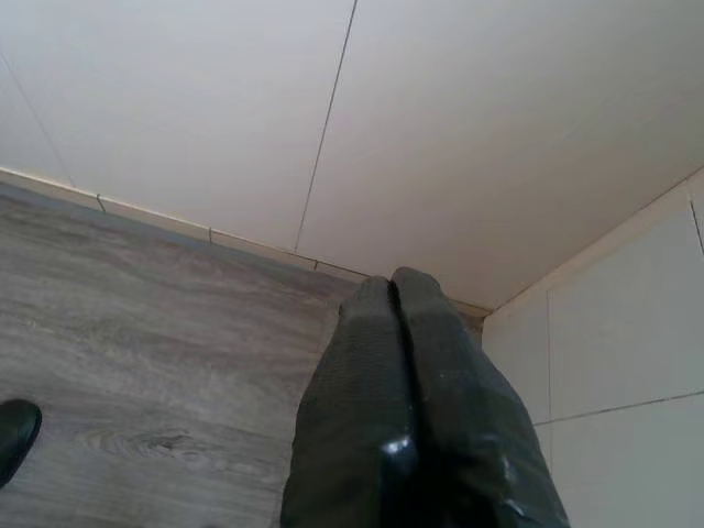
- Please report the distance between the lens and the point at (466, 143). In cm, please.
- It's about 50 cm away.
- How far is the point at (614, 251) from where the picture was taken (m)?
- Around 0.56 m.
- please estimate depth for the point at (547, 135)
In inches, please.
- About 19 in from the camera.
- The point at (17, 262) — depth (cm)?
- 73 cm.
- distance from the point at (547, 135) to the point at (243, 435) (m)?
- roughly 0.59 m
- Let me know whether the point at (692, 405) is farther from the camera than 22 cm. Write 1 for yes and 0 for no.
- 1
